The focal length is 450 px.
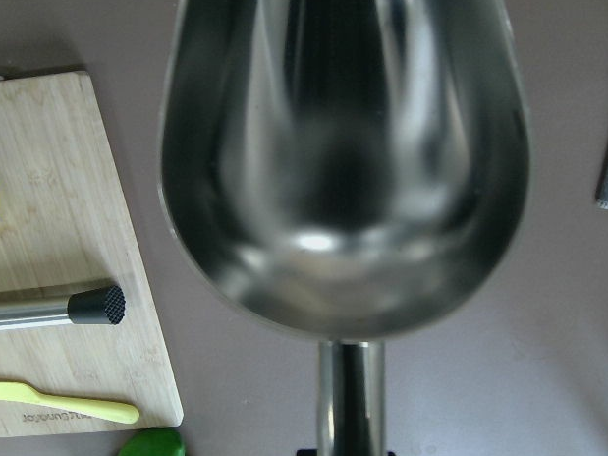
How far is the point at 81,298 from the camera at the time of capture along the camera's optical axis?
363 mm

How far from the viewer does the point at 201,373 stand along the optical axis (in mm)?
436

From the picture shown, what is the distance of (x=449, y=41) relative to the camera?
0.11 meters

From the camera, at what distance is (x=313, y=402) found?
17.56 inches

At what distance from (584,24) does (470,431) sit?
0.38 m

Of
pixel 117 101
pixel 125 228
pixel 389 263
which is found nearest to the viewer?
pixel 389 263

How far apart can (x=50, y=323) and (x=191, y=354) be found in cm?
12.3

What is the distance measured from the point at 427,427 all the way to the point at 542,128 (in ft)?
1.00

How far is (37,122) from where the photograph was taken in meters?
0.33

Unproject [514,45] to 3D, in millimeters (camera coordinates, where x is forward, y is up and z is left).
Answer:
(316, 127, -147)

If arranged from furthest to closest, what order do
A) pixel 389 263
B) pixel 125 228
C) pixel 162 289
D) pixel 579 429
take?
pixel 579 429, pixel 162 289, pixel 125 228, pixel 389 263

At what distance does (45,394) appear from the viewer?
1.393ft

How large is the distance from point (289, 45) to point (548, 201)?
1.072ft

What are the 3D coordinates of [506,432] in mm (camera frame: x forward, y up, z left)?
(456, -207, -204)

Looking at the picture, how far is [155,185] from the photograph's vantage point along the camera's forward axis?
1.195 ft

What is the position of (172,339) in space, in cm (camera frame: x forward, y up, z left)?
(42.2, -10.3, 12.2)

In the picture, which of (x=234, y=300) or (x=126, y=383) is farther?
(x=126, y=383)

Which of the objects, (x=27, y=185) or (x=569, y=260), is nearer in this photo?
(x=27, y=185)

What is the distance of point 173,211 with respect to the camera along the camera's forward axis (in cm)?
10.9

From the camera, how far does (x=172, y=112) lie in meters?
0.12

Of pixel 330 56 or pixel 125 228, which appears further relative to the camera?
pixel 125 228

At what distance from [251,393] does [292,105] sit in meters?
0.39

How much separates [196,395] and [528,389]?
0.32 metres
